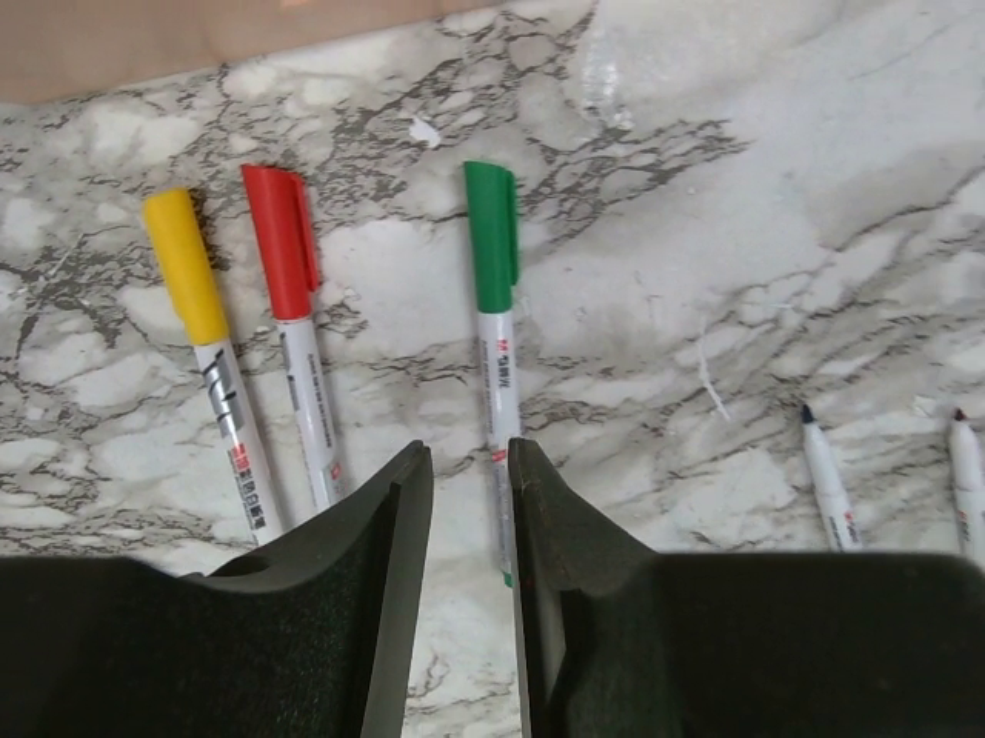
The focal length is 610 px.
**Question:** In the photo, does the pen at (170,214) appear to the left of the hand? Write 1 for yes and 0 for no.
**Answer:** 1

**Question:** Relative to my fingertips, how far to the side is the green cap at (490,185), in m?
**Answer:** 0.006 m to the right.

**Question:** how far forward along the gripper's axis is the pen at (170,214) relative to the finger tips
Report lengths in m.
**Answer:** 0.051 m.

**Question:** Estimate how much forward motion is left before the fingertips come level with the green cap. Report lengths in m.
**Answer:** 0.059 m.

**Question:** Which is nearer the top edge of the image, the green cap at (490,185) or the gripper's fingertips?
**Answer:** The green cap at (490,185).

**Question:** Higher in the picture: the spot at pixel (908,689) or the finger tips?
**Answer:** The finger tips.

